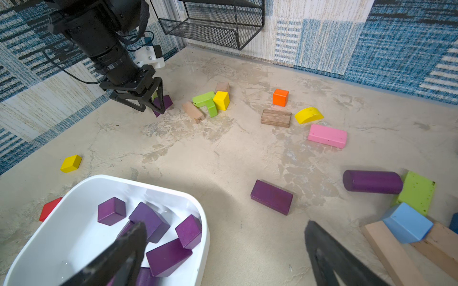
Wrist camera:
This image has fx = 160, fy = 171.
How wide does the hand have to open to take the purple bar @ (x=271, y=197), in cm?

It measures about 3.3 cm.

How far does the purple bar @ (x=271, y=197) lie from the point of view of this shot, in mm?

The purple bar @ (x=271, y=197) sits about 251 mm away.

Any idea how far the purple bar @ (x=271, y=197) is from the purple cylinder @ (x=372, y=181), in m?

About 0.141 m, straight-line.

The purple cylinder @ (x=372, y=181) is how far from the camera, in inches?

The purple cylinder @ (x=372, y=181) sits about 8.9 in away.

